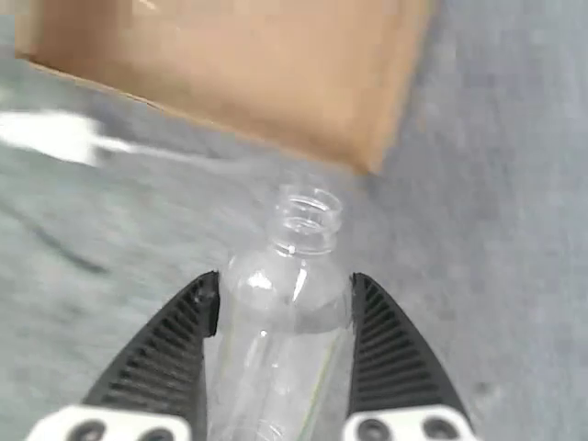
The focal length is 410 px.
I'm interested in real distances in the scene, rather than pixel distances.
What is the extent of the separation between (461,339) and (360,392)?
0.617ft

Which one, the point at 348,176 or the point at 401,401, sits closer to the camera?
the point at 401,401

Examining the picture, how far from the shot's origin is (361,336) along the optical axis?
10.6 cm

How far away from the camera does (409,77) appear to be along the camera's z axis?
9.19 inches

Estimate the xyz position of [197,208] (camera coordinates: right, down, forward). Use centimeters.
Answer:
(-5.8, -0.7, 22.6)

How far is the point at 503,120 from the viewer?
24.3cm

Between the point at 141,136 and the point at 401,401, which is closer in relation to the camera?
the point at 401,401

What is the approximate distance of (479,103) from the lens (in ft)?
0.788

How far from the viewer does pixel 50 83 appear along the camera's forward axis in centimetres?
21.1

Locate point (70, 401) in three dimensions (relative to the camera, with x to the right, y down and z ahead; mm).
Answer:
(-129, 100, 230)

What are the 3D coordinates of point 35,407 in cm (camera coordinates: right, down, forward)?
(-14.8, 10.3, 22.9)

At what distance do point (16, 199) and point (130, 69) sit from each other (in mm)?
90

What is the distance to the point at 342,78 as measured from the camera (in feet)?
0.755

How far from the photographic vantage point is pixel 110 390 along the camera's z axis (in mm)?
81

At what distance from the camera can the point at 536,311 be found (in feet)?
0.846

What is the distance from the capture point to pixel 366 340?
10.4cm

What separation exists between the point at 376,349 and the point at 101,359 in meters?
0.189

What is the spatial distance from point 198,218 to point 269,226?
3.9 cm

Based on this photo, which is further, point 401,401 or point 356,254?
point 356,254

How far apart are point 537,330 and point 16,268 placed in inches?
11.96
